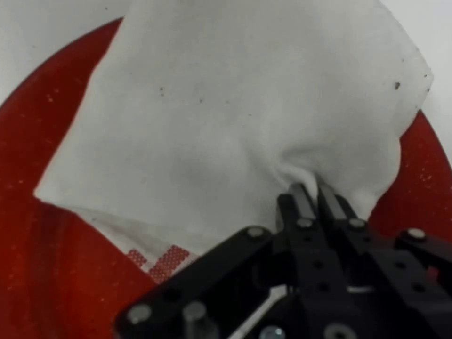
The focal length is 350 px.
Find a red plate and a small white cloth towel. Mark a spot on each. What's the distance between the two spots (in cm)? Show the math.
Red plate: pixel (40, 280), depth ≈ 18.0 cm
Small white cloth towel: pixel (256, 95), depth ≈ 17.1 cm
Offset in the image plane ≈ 14.6 cm
Depth offset = 18.0 − 17.1 = 0.9 cm
Distance = √(offset in the image plane² + depth offset²) = √(14.6² + 0.9²) = 14.6 cm
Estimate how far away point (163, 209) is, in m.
0.176
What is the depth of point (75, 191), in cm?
16.9
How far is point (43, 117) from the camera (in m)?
0.173
